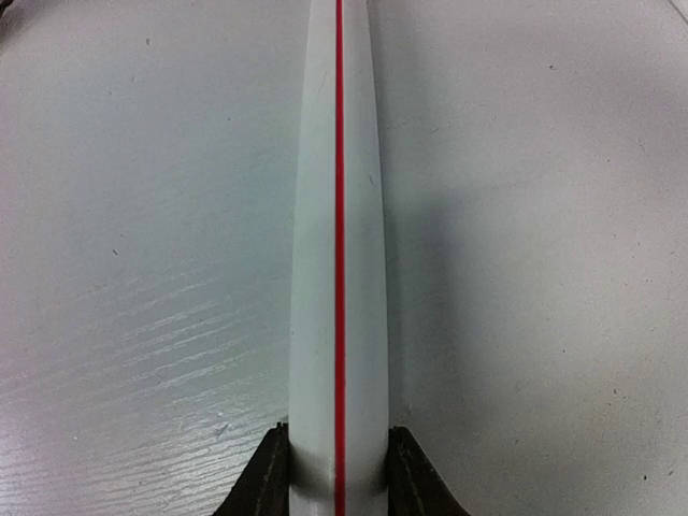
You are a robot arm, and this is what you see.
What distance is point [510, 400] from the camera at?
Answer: 3.8 in
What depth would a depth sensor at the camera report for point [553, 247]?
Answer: 4.4 in
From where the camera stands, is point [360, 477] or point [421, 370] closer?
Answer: Point [360, 477]
